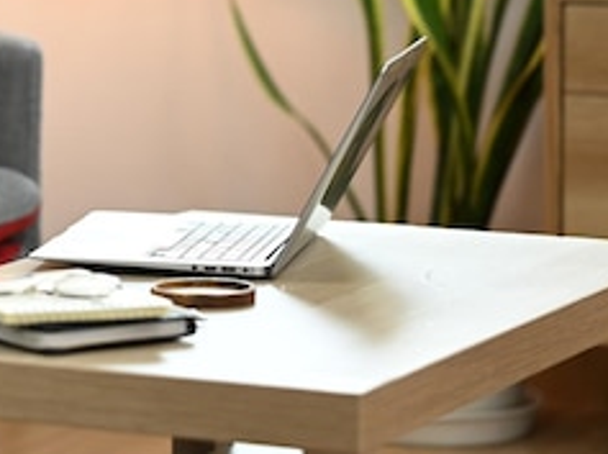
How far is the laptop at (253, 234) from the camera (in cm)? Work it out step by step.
Opposite edges: (30, 257), (427, 48)
Real size ≈ 43.0 cm
Apparent size = √((427 - 30)² + (257 - 48)²) = 449 px
Focal length ≈ 2630 px
Depth = focal length · real size / apparent size = 2630 · 43.0 / 449 = 251.9 cm
